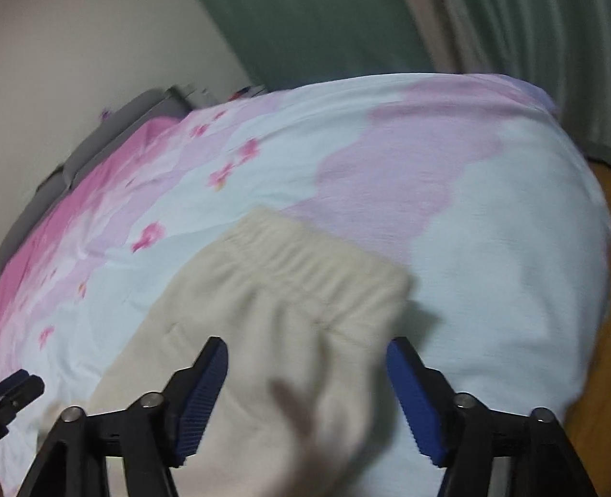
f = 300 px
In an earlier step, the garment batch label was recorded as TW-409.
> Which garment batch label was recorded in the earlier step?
TW-409
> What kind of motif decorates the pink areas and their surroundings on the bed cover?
Small pink flowers
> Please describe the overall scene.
The view looks across a bed covered in light blue, lilac and pink fabric, on which a beige cloth item is lying. Two black gripper fingers with blue inner pads extend into view from the bottom edge. A plain pale wall, greenish curtains and a grey padded object are visible in the background.
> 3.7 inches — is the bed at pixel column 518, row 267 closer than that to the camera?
no
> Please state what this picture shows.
A beige fabric item with a ribbed band lies on a pastel-coloured bed cover, with two dark gripper fingers in the foreground.
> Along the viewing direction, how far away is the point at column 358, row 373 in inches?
Roughly 5.4 inches from the viewpoint.
